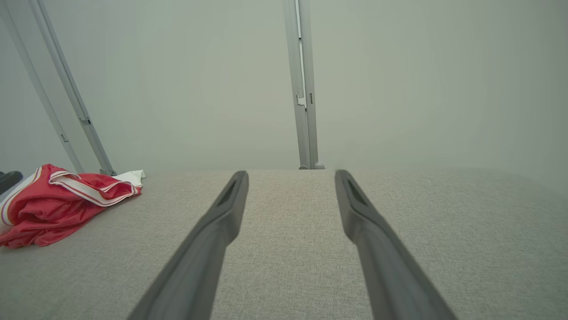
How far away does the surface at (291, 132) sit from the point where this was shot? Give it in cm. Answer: 81.2 cm
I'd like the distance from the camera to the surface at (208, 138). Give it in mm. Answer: 898 mm
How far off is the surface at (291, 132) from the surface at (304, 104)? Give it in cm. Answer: 11.1 cm
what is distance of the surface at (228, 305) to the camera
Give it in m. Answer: 0.236 m
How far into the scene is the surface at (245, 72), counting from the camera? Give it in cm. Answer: 76.3 cm
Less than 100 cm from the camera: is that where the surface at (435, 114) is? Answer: yes
